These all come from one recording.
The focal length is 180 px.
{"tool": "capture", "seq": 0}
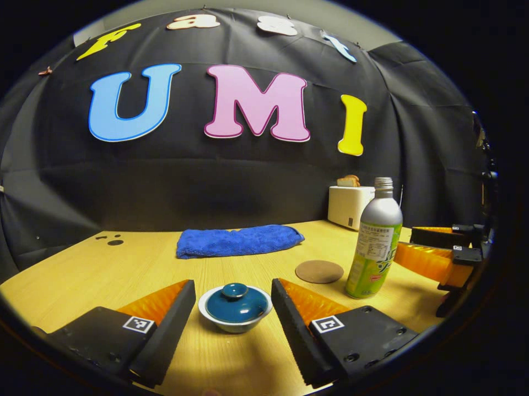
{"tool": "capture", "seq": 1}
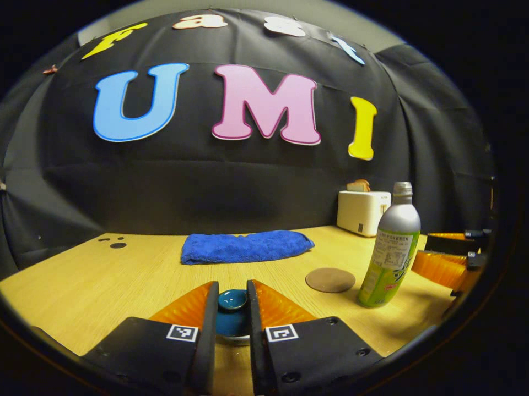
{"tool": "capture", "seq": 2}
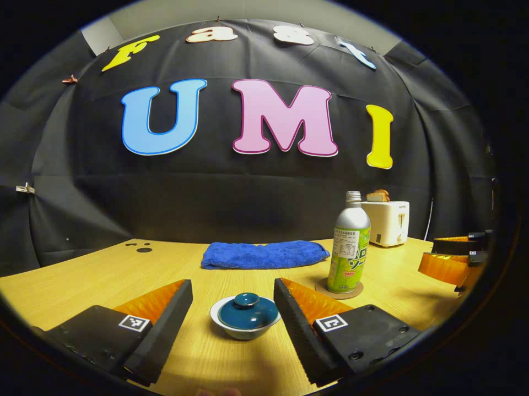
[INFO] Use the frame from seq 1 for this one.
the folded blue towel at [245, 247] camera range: 38.5 cm
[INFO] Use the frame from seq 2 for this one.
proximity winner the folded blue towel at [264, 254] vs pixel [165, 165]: The folded blue towel at [264, 254]
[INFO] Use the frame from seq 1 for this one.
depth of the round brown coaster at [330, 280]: 27.0 cm
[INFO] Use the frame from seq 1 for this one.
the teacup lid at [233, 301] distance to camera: 10.9 cm
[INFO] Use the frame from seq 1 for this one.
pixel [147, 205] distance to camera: 46.3 cm
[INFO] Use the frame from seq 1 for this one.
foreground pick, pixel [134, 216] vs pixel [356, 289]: Pixel [356, 289]
